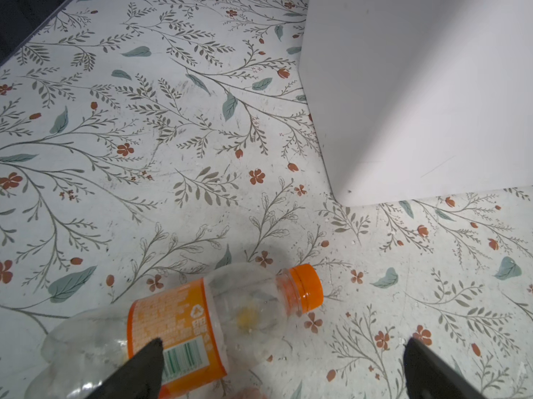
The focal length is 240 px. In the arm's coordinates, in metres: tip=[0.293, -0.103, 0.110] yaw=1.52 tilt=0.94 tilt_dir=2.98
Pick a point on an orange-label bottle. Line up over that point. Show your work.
Orange-label bottle: pixel (173, 315)
Going straight down, the gripper lands at: (265, 353)
Error right in the image ~ -0.053 m
Error up in the image ~ 0.018 m
Image right, in the arm's axes = (cos(yaw), sin(yaw)) = (cos(1.52), sin(1.52)) = (0.051, 0.999)
Image up, in the arm's axes = (-sin(yaw), cos(yaw)) = (-0.999, 0.051)
Move = error right * image right + error up * image up = -0.053 * (0.051, 0.999) + 0.018 * (-0.999, 0.051) = (-0.021, -0.052) m
Target = tip + move = (0.293, -0.103) + (-0.021, -0.052) = (0.272, -0.155) m
Length of the move = sqrt((-0.021)**2 + (-0.052)**2) = 0.056 m
Lined up already (within 0.02 m)? 0.056 >= 0.02, so no
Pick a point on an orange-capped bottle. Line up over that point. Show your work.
Orange-capped bottle: pixel (218, 319)
Going straight down, the gripper lands at: (265, 353)
Error right in the image ~ -0.029 m
Error up in the image ~ 0.017 m
Image right, in the arm's axes = (cos(yaw), sin(yaw)) = (cos(1.52), sin(1.52)) = (0.051, 0.999)
Image up, in the arm's axes = (-sin(yaw), cos(yaw)) = (-0.999, 0.051)
Move = error right * image right + error up * image up = -0.029 * (0.051, 0.999) + 0.017 * (-0.999, 0.051) = (-0.018, -0.028) m
Target = tip + move = (0.293, -0.103) + (-0.018, -0.028) = (0.275, -0.131) m
Length of the move = sqrt((-0.018)**2 + (-0.028)**2) = 0.033 m
Lined up already (within 0.02 m)? 0.033 >= 0.02, so no
